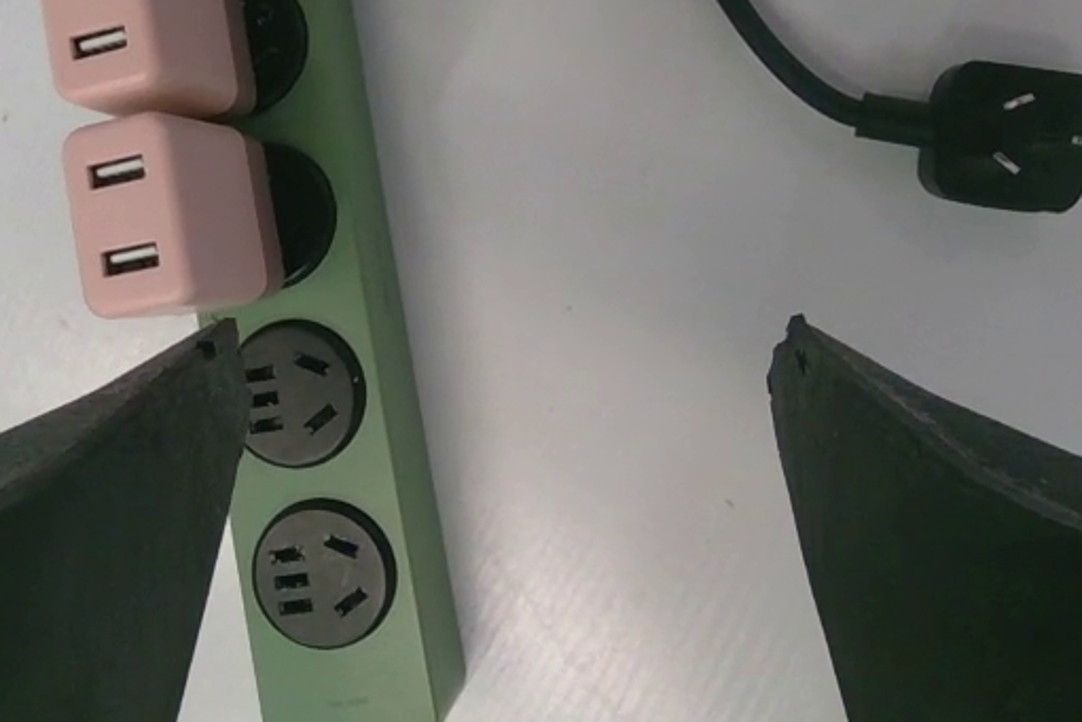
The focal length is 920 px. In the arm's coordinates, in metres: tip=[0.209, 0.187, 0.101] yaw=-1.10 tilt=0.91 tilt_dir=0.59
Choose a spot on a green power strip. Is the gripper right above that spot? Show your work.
Green power strip: at (352, 691)
Spot straight below the gripper: (569, 302)
Offset right in the picture ~ -0.050 m
Offset up in the picture ~ -0.094 m
Picture right, in the arm's axes = (cos(yaw), sin(yaw)) = (cos(-1.10), sin(-1.10)) = (0.454, -0.891)
Picture up, in the arm's axes = (-sin(yaw), cos(yaw)) = (0.891, 0.454)
Move = offset right * picture right + offset up * picture up = -0.050 * (0.454, -0.891) + (-0.094) * (0.891, 0.454) = (-0.106, 0.002) m
New position = tip + move = (0.209, 0.187) + (-0.106, 0.002) = (0.103, 0.189) m
Length of the move = sqrt((-0.106)**2 + 0.002**2) = 0.106 m
Lined up (within 0.02 m)? 0.106 >= 0.02, so no
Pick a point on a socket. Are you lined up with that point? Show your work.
Socket: at (322, 562)
Spot straight below the gripper: (569, 302)
Offset right in the picture ~ -0.057 m
Offset up in the picture ~ -0.062 m
Picture right, in the arm's axes = (cos(yaw), sin(yaw)) = (cos(-1.10), sin(-1.10)) = (0.454, -0.891)
Picture up, in the arm's axes = (-sin(yaw), cos(yaw)) = (0.891, 0.454)
Move = offset right * picture right + offset up * picture up = -0.057 * (0.454, -0.891) + (-0.062) * (0.891, 0.454) = (-0.081, 0.023) m
New position = tip + move = (0.209, 0.187) + (-0.081, 0.023) = (0.128, 0.210) m
Length of the move = sqrt((-0.081)**2 + 0.023**2) = 0.084 m
Lined up (within 0.02 m)? 0.084 >= 0.02, so no
